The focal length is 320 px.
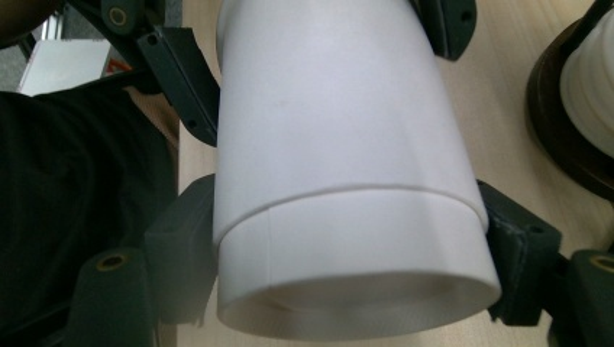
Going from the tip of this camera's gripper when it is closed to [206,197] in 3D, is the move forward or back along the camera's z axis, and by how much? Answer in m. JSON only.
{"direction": "back", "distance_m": 0.038}

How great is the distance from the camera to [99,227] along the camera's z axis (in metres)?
0.222

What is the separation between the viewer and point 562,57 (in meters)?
0.157

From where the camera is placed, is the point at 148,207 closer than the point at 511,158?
No

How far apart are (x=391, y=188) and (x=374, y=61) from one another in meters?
0.028

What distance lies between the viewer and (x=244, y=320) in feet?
0.221

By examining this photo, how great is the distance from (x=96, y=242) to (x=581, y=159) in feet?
0.948

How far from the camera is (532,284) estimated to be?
0.203 ft

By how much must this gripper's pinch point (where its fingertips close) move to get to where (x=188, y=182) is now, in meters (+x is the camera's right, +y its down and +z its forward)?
(-0.078, -0.001, 0.073)

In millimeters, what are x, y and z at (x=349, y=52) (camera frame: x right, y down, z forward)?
(9, -24, 64)

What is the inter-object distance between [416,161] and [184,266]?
0.048 metres

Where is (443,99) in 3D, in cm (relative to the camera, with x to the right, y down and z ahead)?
(3.1, -1.7, 7.1)

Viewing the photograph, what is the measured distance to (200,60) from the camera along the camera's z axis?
109 millimetres

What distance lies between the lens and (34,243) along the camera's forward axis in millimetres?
200

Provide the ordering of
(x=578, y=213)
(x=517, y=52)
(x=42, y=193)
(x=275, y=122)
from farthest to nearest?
(x=42, y=193) → (x=517, y=52) → (x=578, y=213) → (x=275, y=122)

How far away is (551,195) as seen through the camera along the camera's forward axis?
0.495 feet

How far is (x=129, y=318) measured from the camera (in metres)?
0.047

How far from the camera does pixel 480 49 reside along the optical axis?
0.582 feet

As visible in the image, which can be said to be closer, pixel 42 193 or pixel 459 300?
pixel 459 300

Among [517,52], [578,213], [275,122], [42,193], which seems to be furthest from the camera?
[42,193]

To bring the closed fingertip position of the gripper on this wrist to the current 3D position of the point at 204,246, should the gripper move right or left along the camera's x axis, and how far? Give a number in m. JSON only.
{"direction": "left", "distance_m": 0.031}

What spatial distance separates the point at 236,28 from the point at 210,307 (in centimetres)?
13.7

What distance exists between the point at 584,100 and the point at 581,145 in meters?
0.021

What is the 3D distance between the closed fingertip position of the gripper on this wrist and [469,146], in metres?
0.094

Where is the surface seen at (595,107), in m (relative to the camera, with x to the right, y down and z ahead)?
(0.122, -0.028, 0.132)

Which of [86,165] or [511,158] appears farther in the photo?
[86,165]

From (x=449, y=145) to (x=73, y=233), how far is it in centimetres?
24.2
